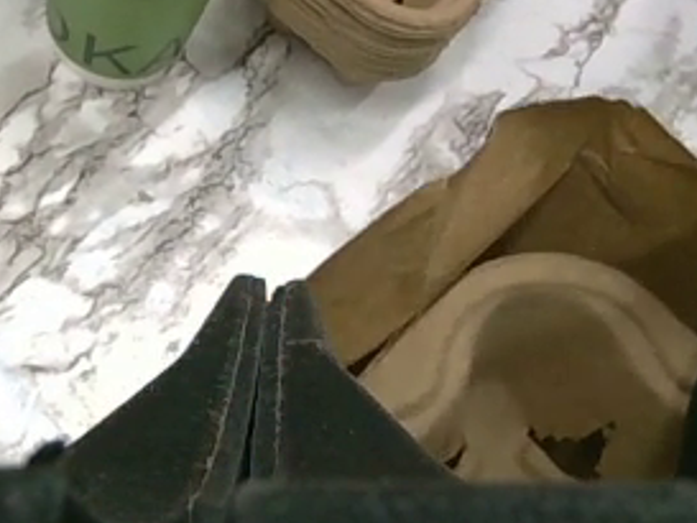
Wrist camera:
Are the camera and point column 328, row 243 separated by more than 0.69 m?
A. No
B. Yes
A.

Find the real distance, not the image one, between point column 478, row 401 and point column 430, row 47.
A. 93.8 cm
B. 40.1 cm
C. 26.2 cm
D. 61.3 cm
C.

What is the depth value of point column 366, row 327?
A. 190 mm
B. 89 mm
A.

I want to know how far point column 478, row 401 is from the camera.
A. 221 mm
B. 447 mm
A.

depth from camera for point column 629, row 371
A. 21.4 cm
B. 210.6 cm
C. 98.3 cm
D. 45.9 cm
A.

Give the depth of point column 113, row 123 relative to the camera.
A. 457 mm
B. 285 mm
A.

